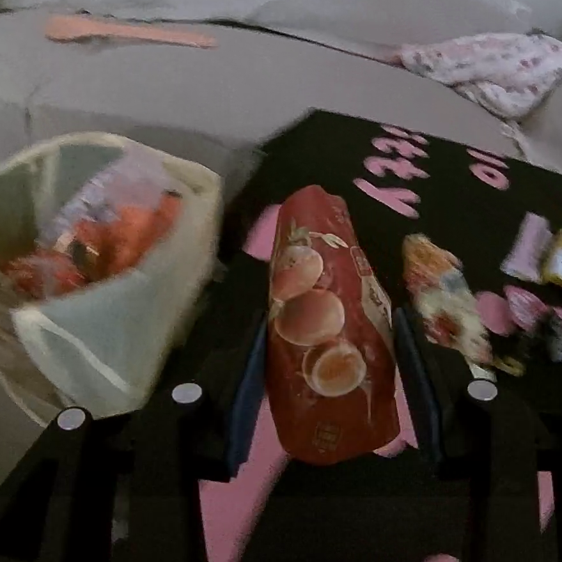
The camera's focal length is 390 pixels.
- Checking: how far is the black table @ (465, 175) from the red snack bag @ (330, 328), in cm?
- 43.9 cm
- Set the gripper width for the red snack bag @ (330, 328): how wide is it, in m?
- 0.037 m
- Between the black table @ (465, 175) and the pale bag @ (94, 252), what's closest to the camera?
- the pale bag
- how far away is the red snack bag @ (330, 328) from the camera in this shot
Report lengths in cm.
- 10.7 cm
